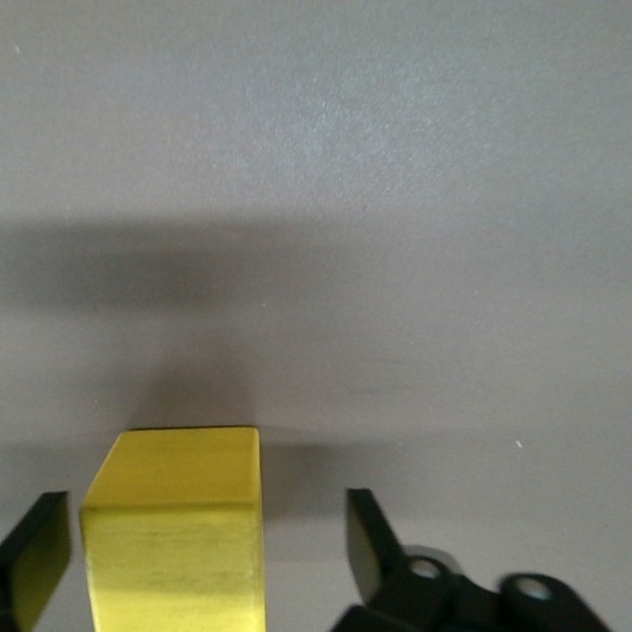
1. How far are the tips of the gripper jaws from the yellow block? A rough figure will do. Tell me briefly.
The separation between the fingertips and the yellow block measures 0.03 m.
